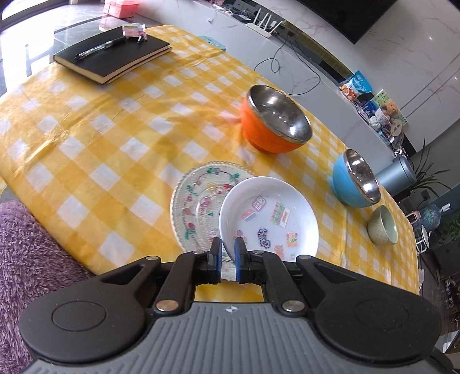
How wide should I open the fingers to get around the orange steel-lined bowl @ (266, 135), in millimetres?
Approx. 109 mm.

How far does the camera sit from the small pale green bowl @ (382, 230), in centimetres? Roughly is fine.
Approx. 36 cm.

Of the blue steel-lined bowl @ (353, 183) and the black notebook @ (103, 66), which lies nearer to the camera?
The black notebook.

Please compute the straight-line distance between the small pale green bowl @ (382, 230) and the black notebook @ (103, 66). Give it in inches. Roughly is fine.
Approx. 23 in.

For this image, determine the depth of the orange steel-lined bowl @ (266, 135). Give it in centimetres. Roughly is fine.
Approx. 30 cm.

